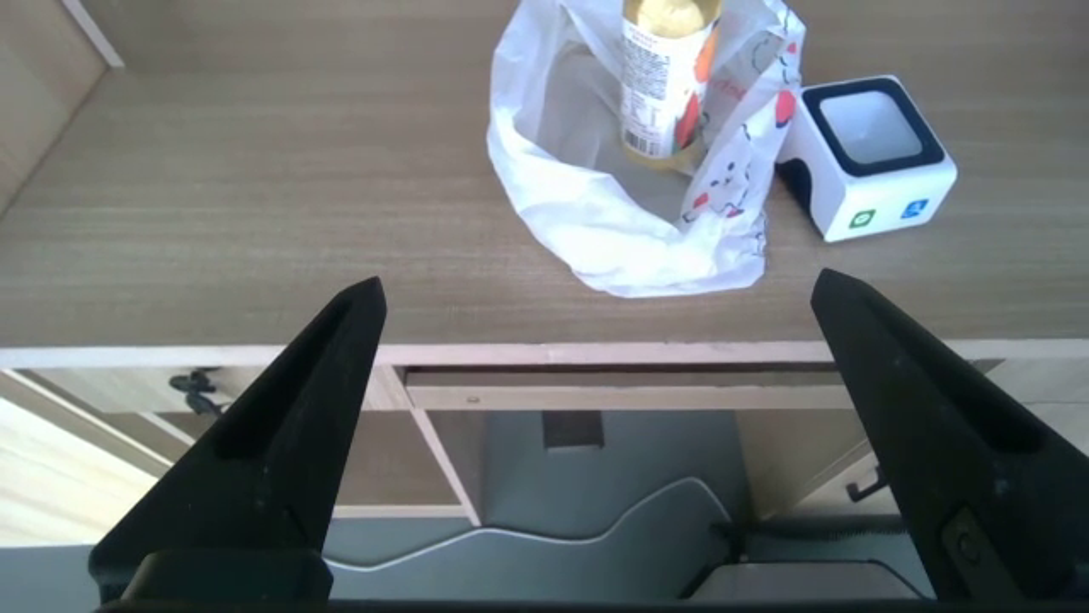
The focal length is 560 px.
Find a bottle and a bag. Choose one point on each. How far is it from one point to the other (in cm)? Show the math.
Bottle: at (671, 26), depth ≈ 36.7 cm
Bag: at (655, 232), depth ≈ 33.7 cm
Offset in the image plane ≈ 14.3 cm
Depth offset = 36.7 − 33.7 = 3.0 cm
Straight-line distance = √(offset in the image plane² + depth offset²) = √(14.3² + 3.0²) = 14.6 cm
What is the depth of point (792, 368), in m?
0.432
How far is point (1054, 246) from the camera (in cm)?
43.1
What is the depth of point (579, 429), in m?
1.046
